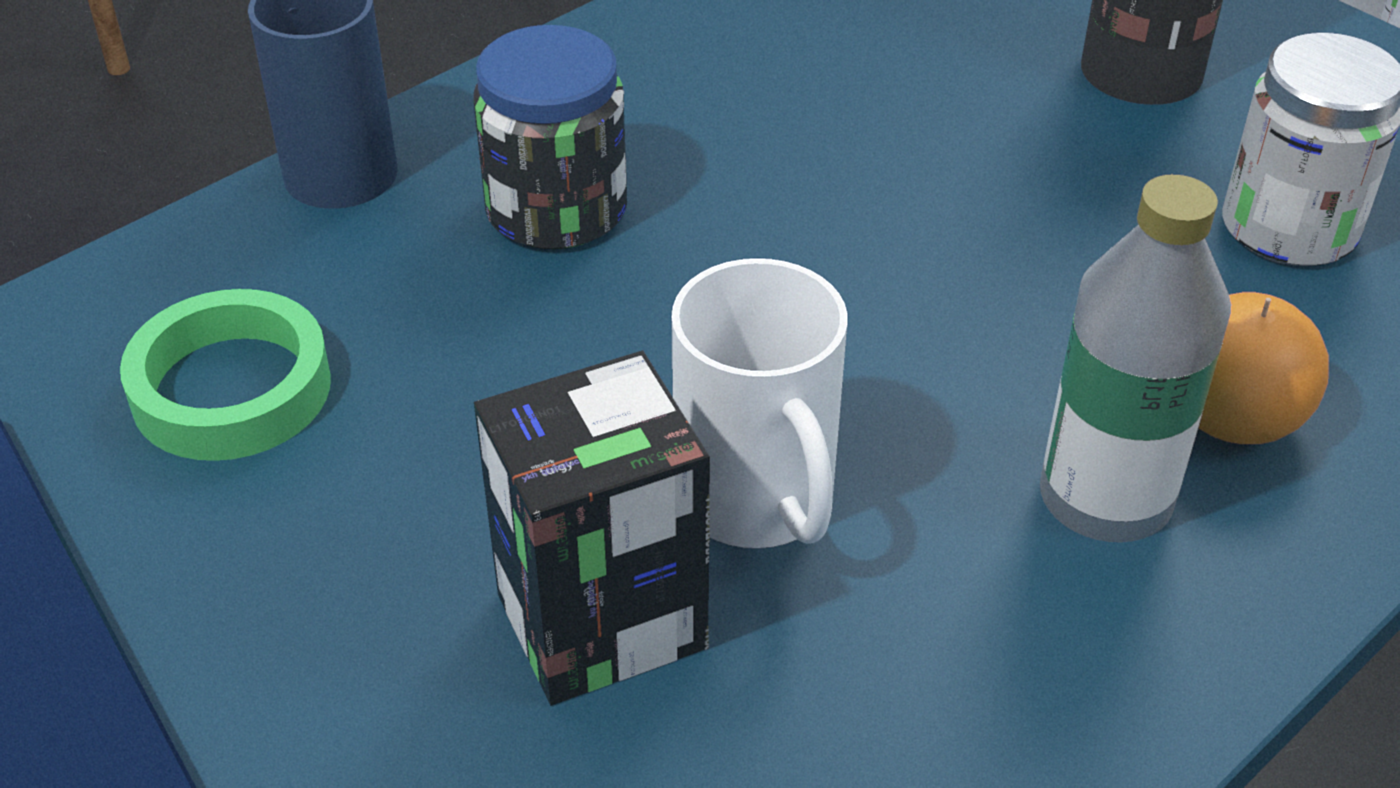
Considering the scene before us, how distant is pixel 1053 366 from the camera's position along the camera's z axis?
89.6 cm

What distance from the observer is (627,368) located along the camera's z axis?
71.4cm

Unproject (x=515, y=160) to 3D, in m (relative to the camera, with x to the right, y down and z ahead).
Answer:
(-0.097, -0.123, 0.917)

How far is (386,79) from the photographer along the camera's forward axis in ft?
7.256

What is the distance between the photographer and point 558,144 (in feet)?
2.972

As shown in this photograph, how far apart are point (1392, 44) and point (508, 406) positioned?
2.297ft

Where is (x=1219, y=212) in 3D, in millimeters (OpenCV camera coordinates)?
(295, -103, 987)

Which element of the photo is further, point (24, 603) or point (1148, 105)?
point (1148, 105)

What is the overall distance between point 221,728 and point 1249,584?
18.15 inches

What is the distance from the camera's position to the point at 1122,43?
3.415 feet

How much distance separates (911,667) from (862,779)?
0.062 meters

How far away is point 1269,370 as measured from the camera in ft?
2.654

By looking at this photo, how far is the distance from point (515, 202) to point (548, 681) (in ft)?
1.005

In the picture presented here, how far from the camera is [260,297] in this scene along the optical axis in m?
0.897

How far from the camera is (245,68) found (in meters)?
2.229

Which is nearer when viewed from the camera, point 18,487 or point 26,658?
point 26,658

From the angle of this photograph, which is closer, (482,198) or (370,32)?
(370,32)
